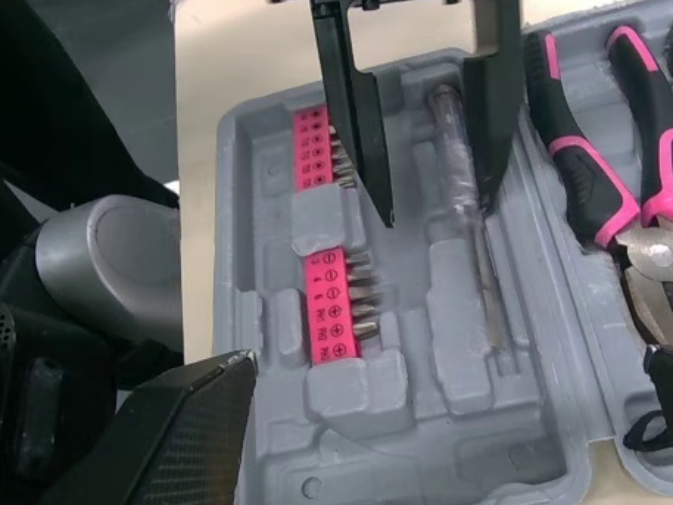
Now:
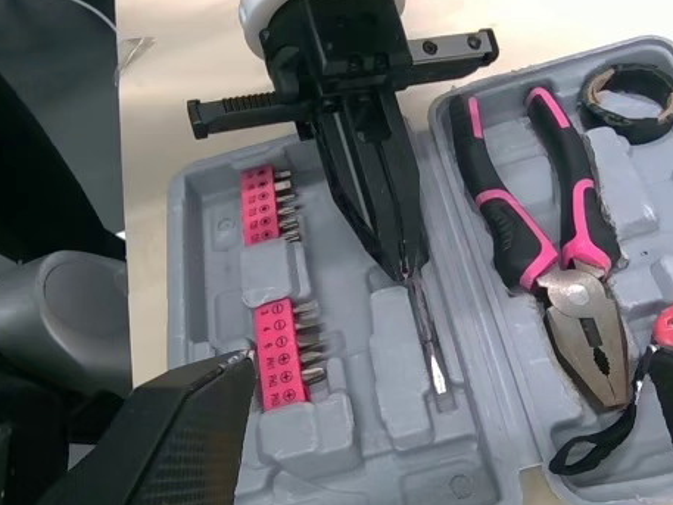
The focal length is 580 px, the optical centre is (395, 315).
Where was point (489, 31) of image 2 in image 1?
out of view
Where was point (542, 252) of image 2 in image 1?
[623, 207]
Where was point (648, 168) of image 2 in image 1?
out of view
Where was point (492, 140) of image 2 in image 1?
[569, 84]
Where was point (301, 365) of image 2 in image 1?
[352, 319]
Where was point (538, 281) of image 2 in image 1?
[616, 239]
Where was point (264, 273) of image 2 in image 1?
[316, 220]
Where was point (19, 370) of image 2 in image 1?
[68, 314]
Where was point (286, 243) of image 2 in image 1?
[340, 189]
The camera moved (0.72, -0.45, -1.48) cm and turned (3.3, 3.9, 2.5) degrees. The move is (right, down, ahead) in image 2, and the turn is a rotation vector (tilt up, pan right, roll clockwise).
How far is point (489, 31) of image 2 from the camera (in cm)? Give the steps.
In image 1: out of view, so can't triangulate
Depth by eye ~ 23.0 cm
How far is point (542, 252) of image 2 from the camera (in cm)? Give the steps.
In image 1: (623, 207)
Lens distortion: small
Corrected for the turn = (623, 207) rotated by (-3.3, -3.9, -2.5) degrees = (573, 235)
Parallax in x = 573 - 542 = 31 px
Pixels from centre = 573 - 395 = 178 px
Depth = (focal length * move right - pixels from centre * move ahead) / parallax = (580 * 0.72 - 178 * (-1.48)) / 31 = (417.6 - (-263.44)) / 31 = 681.04 / 31 = 22.0 cm
